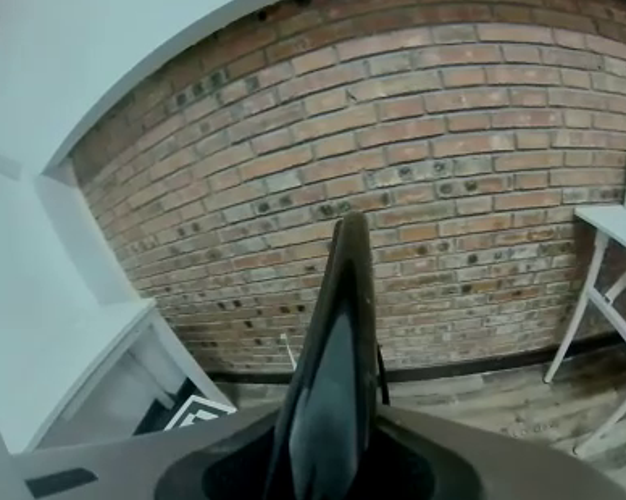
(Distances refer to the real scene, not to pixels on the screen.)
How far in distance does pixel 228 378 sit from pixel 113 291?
765mm

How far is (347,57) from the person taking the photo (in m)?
0.528

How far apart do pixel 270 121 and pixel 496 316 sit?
0.983 meters

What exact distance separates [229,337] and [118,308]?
499 mm

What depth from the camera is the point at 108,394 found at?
0.888 m

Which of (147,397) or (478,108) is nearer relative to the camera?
(478,108)

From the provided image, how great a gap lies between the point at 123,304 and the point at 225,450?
1045 millimetres

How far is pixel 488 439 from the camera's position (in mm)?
53

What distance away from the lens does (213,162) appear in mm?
716

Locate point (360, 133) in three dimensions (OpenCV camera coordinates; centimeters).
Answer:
(12.0, -30.4, 60.1)

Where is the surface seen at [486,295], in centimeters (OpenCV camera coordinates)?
(59.2, 14.4, 71.1)

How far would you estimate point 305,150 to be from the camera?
2.135ft

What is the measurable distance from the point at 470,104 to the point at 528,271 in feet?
1.819

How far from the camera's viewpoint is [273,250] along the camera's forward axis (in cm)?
80.8

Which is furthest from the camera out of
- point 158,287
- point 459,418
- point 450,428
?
point 158,287

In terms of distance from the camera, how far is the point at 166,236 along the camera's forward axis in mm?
878

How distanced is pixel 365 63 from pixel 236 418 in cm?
70.9

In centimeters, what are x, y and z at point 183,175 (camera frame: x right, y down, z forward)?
(-42.8, -25.5, 75.3)

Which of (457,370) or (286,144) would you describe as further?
(457,370)

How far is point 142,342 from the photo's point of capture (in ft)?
3.489

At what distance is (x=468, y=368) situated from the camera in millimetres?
849

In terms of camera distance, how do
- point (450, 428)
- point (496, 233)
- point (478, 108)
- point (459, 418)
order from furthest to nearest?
point (459, 418) → point (496, 233) → point (478, 108) → point (450, 428)
